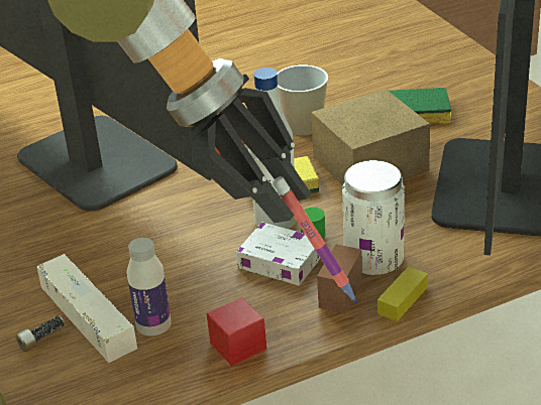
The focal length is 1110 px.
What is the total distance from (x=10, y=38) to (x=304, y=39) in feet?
1.743

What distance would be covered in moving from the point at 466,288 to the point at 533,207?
0.191 m

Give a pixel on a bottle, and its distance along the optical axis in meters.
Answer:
[147, 288], 1.326 meters

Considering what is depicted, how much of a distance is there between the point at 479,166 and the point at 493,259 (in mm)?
204

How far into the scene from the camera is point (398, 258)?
1431mm

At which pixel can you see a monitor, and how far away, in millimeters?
[469, 157], 1630 millimeters

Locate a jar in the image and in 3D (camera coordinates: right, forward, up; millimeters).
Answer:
[374,215], at (129, 1374, -16)

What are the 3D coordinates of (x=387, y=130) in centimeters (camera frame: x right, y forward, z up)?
(16.5, 157.2, 10.2)

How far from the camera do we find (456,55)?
1907mm

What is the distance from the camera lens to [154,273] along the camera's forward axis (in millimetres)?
1322

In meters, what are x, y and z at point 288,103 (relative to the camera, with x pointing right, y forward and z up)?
(0.027, 1.690, 0.151)

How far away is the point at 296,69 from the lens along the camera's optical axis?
5.694 feet

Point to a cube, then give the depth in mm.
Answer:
[236, 330], 1292 mm

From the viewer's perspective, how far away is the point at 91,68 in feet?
5.129

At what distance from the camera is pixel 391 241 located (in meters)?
1.404

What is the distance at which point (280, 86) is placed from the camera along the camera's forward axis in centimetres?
172.7

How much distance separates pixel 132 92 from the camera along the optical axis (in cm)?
149.6
